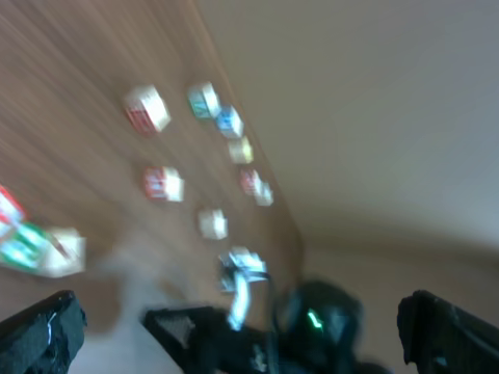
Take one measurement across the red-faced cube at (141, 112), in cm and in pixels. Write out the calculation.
Actual span ≈ 4.3 cm
Edge pixels: (129, 119), (163, 102)
Span in the image = √((163 - 129)² + (119 - 102)²) = 38 px
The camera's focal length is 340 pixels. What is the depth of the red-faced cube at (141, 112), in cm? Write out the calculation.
Distance = focal length · actual span / span in the image = 340 · 4.3 / 38 = 38.5 cm
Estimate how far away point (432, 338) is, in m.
0.084
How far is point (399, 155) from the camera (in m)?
0.687
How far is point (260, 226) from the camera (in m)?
0.793
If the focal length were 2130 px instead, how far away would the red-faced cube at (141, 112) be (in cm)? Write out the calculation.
Distance = focal length · actual span / span in the image = 2130 · 4.3 / 38 = 241.0 cm
